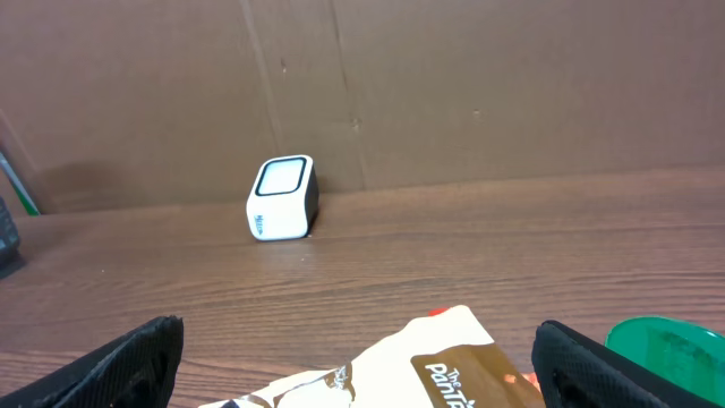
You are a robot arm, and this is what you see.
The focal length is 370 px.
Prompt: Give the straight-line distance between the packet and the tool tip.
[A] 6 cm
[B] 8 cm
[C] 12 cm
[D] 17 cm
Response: [D]

